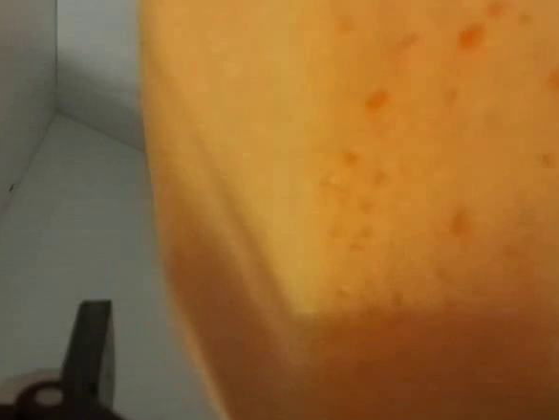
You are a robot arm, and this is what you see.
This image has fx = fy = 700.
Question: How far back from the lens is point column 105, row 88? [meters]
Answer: 0.332 m, roughly.

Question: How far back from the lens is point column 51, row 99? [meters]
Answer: 0.351 m, roughly.

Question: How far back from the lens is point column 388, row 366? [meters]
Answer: 0.120 m, roughly.

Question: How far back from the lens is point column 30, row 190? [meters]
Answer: 0.367 m, roughly.

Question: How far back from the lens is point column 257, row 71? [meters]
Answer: 0.114 m, roughly.

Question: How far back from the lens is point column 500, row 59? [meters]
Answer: 0.114 m, roughly.

